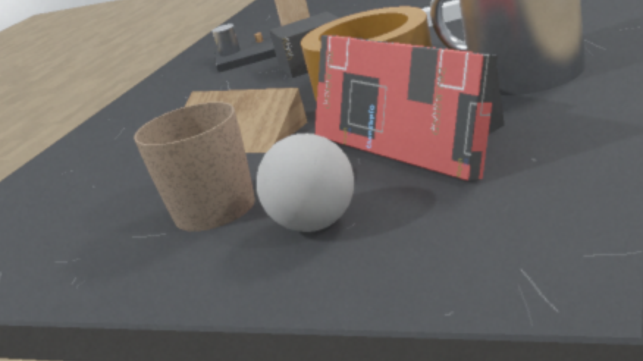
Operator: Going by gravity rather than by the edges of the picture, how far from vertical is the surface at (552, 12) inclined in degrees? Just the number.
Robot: 0
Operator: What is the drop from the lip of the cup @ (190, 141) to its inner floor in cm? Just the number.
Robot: 5.7
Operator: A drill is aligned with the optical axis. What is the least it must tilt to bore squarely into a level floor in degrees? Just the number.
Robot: 66
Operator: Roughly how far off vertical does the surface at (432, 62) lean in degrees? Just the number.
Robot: 21
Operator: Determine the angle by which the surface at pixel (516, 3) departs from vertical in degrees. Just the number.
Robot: 0
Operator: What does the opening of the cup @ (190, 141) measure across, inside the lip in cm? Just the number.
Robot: 6.3
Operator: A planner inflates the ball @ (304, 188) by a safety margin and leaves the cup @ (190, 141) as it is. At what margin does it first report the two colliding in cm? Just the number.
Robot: 2.9
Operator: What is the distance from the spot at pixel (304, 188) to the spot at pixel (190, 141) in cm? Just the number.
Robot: 8.4
